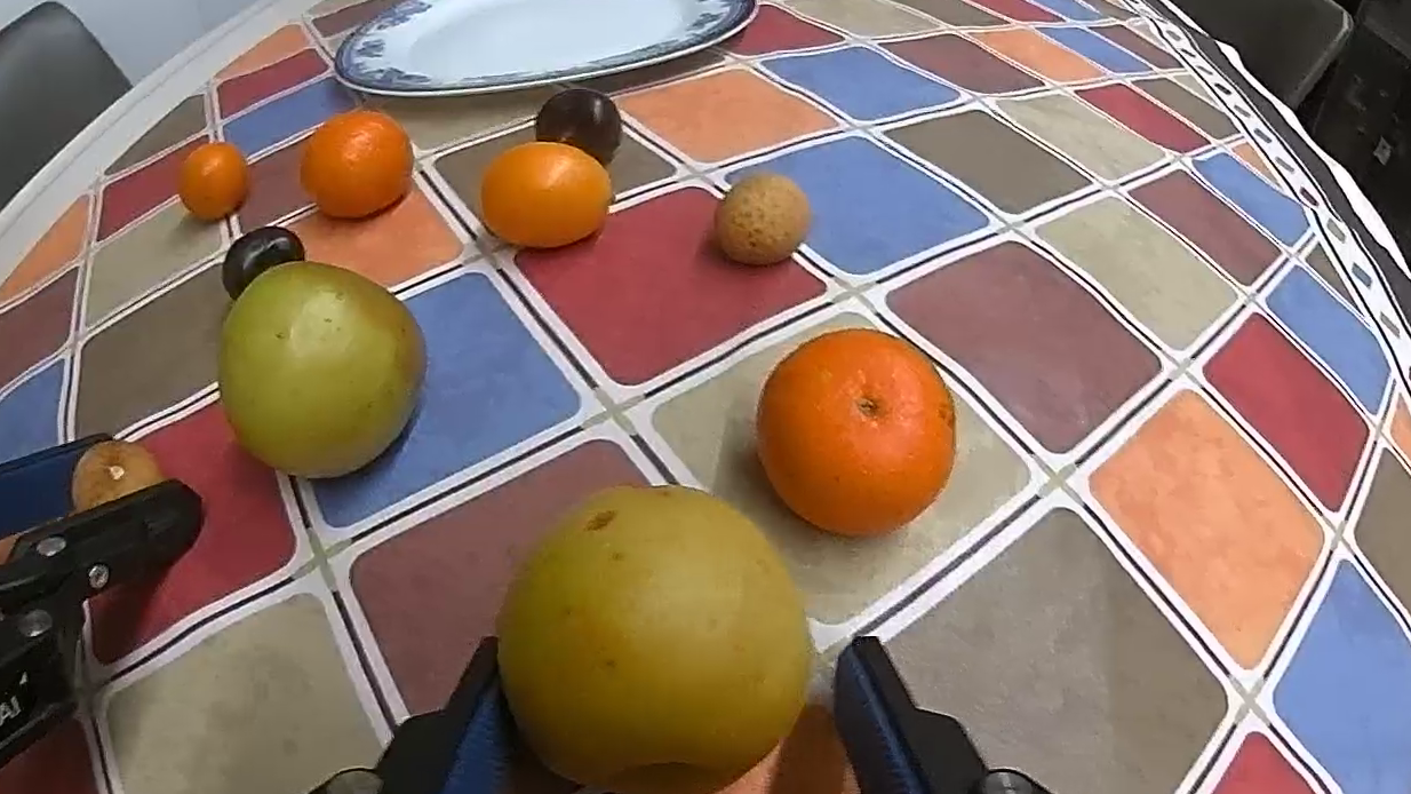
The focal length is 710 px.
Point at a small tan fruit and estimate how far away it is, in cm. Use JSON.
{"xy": [760, 220], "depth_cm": 18.1}
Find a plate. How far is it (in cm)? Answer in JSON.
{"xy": [494, 29], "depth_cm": 31.5}
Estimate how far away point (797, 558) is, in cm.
14.3
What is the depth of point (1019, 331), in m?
0.183
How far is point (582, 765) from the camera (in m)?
0.096
